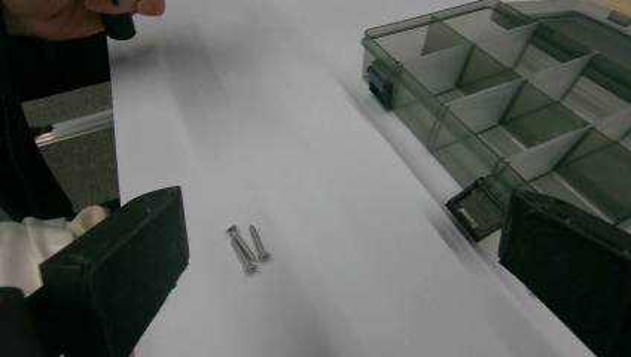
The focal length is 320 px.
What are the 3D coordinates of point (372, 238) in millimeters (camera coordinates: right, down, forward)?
(34, 35, 188)

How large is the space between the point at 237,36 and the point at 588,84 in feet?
0.997

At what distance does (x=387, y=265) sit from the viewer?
0.584 ft

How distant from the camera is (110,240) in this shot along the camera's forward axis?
0.060 metres

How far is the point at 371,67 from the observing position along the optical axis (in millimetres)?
241

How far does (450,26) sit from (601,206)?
0.549 ft

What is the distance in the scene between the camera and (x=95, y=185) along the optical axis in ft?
3.492

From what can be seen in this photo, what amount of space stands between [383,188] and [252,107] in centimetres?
12.4

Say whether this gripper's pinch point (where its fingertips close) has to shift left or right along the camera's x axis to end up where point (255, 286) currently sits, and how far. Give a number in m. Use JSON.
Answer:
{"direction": "left", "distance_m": 0.041}

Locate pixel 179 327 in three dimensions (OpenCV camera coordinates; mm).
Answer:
(-68, 75, 161)

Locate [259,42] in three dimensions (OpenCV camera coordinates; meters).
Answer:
(-0.054, -0.135, 0.319)

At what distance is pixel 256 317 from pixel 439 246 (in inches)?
4.24

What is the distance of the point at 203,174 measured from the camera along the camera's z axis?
0.722 feet

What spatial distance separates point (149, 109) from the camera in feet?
0.862

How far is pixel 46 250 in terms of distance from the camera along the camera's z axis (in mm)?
237

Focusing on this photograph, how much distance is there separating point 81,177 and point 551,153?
129.4 cm

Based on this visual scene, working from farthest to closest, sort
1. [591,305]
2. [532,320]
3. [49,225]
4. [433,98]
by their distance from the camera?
[49,225], [433,98], [532,320], [591,305]

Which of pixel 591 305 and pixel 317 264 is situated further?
pixel 317 264

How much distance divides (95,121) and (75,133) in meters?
0.079

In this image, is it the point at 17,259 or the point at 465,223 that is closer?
the point at 465,223

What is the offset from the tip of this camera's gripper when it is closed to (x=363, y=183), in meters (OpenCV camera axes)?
(0.024, -0.005, 0.100)

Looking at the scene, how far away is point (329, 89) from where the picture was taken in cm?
27.2

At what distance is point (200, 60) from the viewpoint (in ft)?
0.995

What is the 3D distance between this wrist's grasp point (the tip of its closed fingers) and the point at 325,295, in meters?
0.078

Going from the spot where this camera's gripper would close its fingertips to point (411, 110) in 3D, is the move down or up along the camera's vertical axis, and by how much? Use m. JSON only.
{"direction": "up", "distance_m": 0.056}

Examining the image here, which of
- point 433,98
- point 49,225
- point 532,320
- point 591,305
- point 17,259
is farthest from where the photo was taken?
point 49,225
